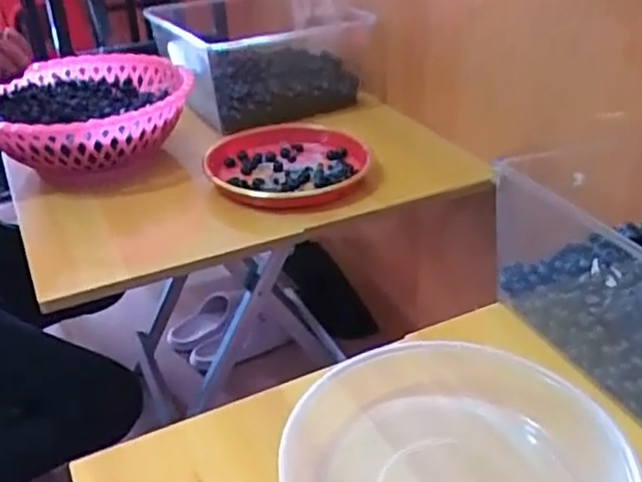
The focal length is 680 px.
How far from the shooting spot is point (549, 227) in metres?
0.648

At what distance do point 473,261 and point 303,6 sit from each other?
2.441 feet

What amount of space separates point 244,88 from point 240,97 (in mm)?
65

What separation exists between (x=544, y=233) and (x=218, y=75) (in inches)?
27.26

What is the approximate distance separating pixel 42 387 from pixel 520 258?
70.4cm

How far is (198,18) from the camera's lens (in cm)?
143.1

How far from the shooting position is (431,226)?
1460mm

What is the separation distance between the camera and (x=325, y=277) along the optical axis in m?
1.542

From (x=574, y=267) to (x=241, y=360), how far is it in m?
0.915

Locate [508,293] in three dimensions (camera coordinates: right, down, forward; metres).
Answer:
(0.186, 0.052, 0.674)

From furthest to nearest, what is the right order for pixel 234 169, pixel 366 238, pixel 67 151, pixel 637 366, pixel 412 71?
pixel 366 238
pixel 412 71
pixel 234 169
pixel 67 151
pixel 637 366

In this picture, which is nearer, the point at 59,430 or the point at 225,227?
the point at 225,227

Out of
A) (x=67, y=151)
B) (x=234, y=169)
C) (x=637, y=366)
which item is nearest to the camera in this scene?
(x=637, y=366)

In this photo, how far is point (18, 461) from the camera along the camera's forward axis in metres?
0.981

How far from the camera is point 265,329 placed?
4.519ft

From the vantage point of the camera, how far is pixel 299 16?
5.714 feet

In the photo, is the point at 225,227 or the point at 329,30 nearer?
the point at 225,227

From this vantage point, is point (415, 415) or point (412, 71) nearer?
point (415, 415)

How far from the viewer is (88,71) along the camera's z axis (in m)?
1.095

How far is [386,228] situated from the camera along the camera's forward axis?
4.850 feet

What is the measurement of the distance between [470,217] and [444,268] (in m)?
0.178

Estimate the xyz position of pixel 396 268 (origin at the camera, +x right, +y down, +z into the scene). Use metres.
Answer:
(0.174, 0.063, 1.575)

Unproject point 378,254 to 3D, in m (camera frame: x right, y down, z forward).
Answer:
(0.131, 0.030, 1.545)
